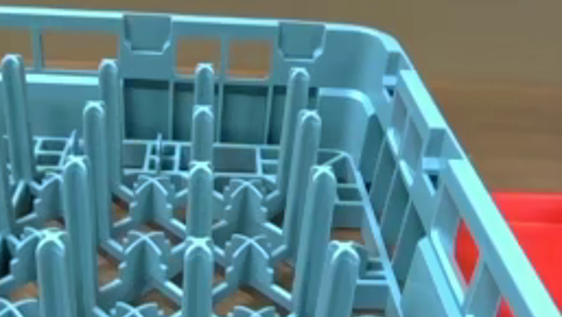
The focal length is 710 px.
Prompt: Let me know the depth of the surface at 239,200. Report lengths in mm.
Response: Depth: 392 millimeters.

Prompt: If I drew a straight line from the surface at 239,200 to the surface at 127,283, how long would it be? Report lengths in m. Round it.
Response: I get 0.08 meters.

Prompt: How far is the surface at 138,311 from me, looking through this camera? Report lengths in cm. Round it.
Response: I'd estimate 30 centimeters.

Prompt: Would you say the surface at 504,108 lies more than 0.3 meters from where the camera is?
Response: yes

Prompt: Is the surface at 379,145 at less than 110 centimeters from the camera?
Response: yes

